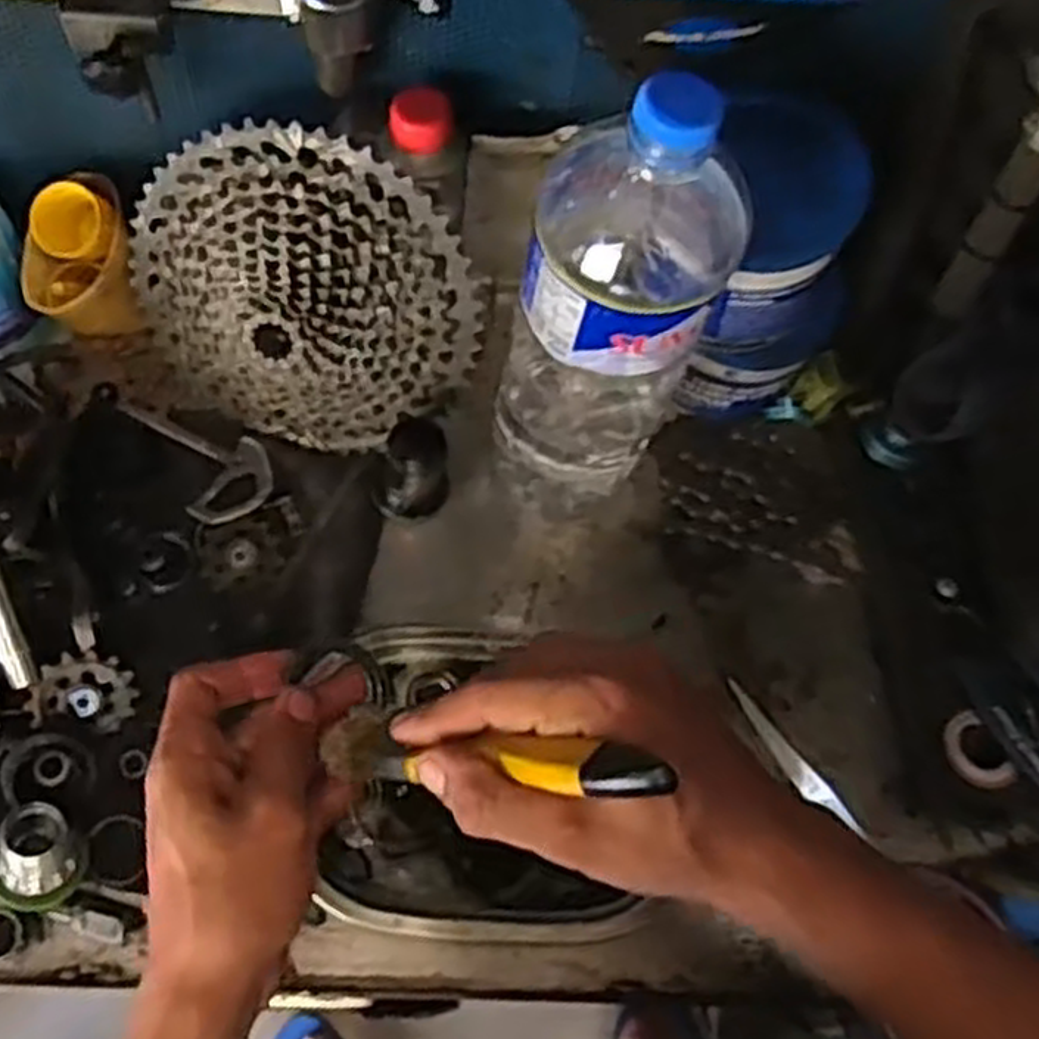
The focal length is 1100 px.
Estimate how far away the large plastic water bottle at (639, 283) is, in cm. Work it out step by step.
Edge pixels: (672, 71), (587, 491)
Physical span across the view ≈ 20.9 cm
Span in pixels = sqrt((672 - 587)^2 + (491 - 71)^2) = 429 px
Distance = focal length * physical span / span in pixels = 1100 * 20.9 / 429 = 53.6 cm
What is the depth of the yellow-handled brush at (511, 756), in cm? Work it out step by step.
Edge pixels: (323, 742), (669, 766)
Physical span across the view ≈ 13.2 cm
Span in pixels = sqrt((669 - 323)^2 + (766 - 742)^2) = 347 px
Distance = focal length * physical span / span in pixels = 1100 * 13.2 / 347 = 41.8 cm
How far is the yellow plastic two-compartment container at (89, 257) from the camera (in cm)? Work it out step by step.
Edge pixels: (81, 174), (81, 338)
Physical span across the view ≈ 9.4 cm
Span in pixels = 338 - 174 = 164 px
Distance = focal length * physical span / span in pixels = 1100 * 9.4 / 164 = 63.0 cm
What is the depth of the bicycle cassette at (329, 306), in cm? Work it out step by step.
Edge pixels: (133, 286), (484, 286)
Physical span across the view ≈ 18.9 cm
Span in pixels = 484 - 133 = 351 px
Distance = focal length * physical span / span in pixels = 1100 * 18.9 / 351 = 59.2 cm
